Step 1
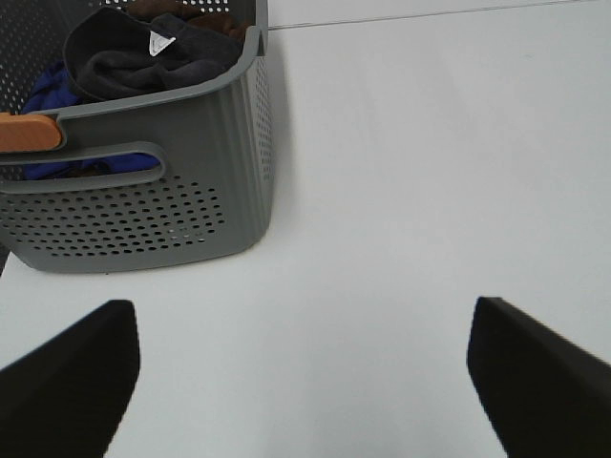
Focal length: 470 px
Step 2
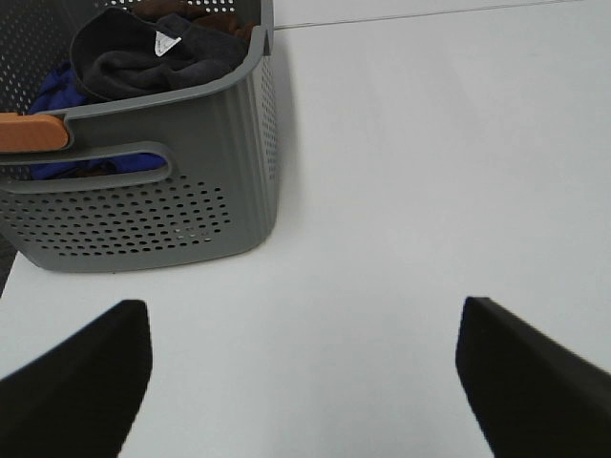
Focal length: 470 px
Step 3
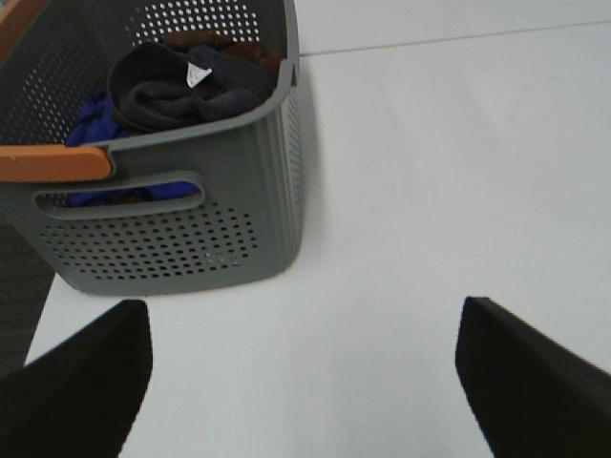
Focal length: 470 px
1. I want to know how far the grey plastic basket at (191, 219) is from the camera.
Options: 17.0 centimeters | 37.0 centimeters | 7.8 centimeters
37.0 centimeters
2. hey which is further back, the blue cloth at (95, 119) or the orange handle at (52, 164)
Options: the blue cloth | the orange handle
the blue cloth
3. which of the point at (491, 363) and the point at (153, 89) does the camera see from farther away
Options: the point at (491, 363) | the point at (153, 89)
the point at (153, 89)
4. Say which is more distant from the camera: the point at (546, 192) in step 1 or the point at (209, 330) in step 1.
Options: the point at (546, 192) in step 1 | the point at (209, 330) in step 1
the point at (546, 192) in step 1
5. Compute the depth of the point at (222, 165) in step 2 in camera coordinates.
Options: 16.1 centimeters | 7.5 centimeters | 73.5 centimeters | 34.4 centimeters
34.4 centimeters
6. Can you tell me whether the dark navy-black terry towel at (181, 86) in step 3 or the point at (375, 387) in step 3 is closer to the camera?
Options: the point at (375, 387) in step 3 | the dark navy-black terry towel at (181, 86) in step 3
the point at (375, 387) in step 3
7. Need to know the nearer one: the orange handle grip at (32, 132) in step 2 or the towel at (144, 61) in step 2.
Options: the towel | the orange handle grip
the orange handle grip
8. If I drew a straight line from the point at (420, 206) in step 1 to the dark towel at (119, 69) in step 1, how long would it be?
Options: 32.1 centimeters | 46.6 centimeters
32.1 centimeters
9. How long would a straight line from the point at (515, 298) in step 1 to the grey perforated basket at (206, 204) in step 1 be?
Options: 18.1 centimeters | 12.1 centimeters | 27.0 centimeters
27.0 centimeters
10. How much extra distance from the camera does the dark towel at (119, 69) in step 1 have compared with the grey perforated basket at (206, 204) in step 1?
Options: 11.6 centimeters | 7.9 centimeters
7.9 centimeters
